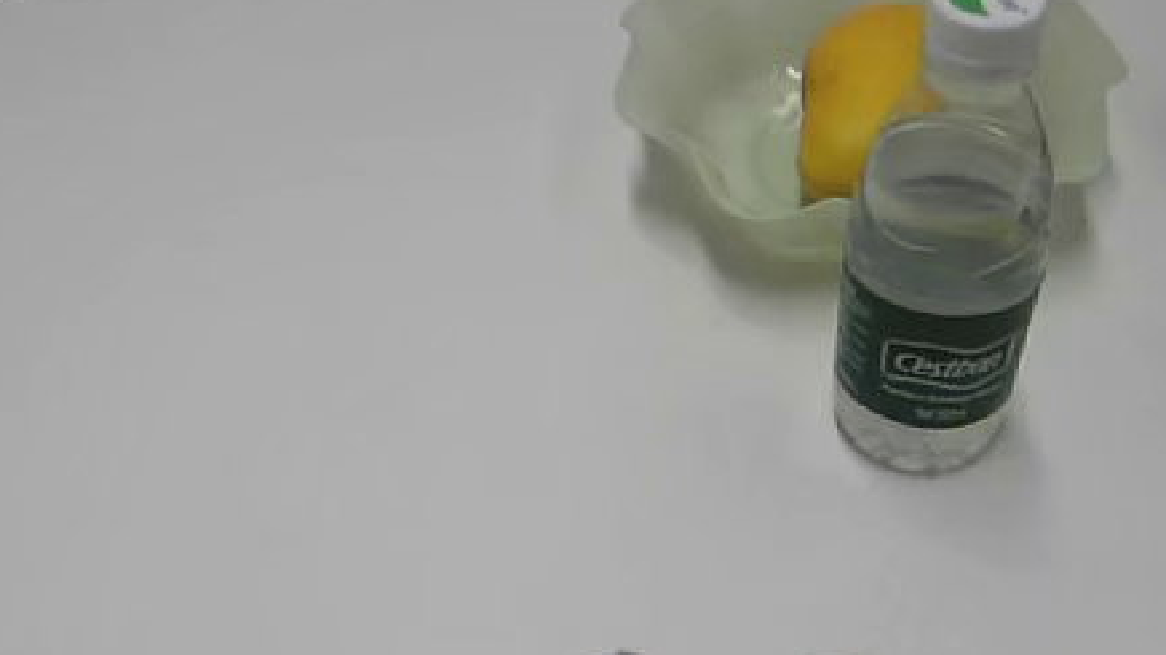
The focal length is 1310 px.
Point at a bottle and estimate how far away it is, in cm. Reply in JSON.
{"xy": [950, 207], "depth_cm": 38.5}
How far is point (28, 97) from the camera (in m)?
0.615
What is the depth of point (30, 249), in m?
0.542
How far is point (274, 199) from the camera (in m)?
0.565
